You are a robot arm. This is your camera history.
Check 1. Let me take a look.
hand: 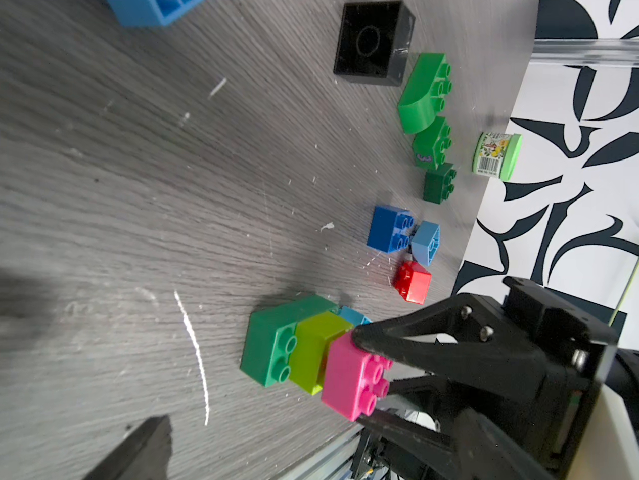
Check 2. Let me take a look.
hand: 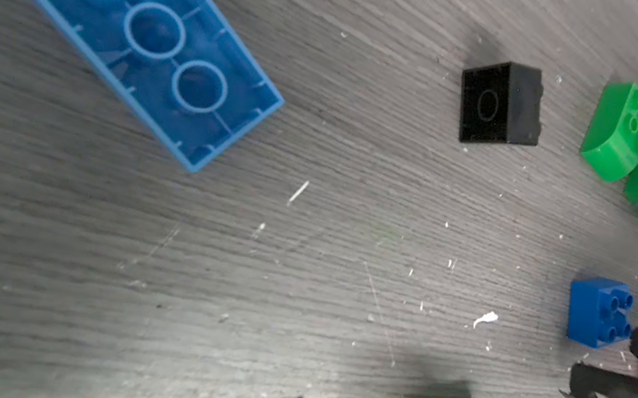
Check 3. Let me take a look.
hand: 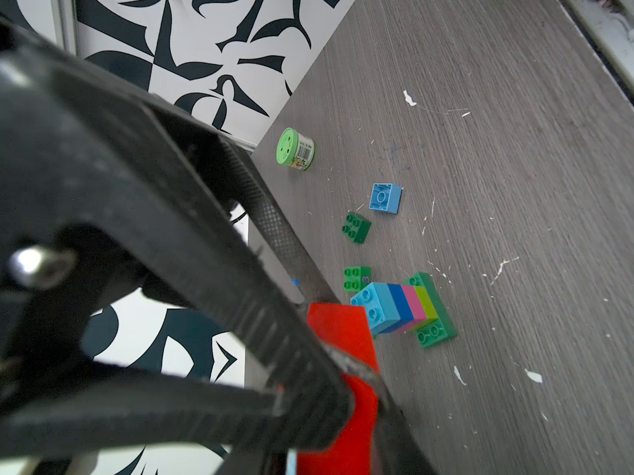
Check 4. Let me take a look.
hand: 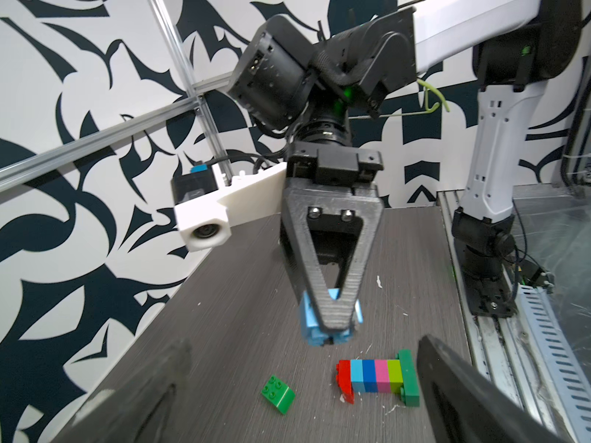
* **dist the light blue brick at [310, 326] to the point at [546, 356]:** 454 mm
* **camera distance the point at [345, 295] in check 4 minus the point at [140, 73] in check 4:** -559 mm
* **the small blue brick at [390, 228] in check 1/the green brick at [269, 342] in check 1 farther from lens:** The small blue brick
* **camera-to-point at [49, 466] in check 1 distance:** 108 mm
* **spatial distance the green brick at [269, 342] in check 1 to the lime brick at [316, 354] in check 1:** 24 mm
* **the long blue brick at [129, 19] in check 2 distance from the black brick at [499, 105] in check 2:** 127 mm
